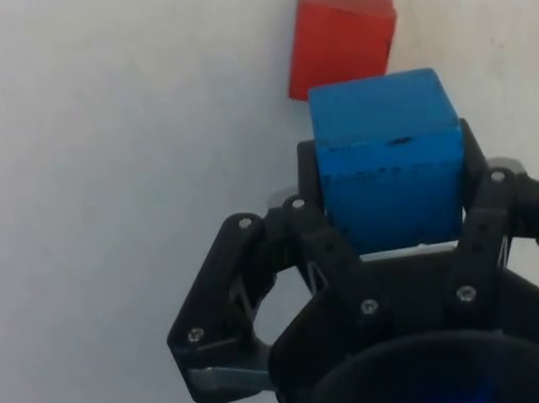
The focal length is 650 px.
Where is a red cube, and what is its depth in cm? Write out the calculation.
Pixel: (345, 21)
Edges: (295, 39), (388, 48)
Size in pixels = √((388 − 295)² + (48 − 39)²) = 93 px
Real size ≈ 4.6 cm
Distance = focal length × real size / size in pixels = 650 × 4.6 / 93 = 32.2 cm
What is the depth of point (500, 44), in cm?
36.9
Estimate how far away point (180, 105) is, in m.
0.392
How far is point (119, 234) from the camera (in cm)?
44.6
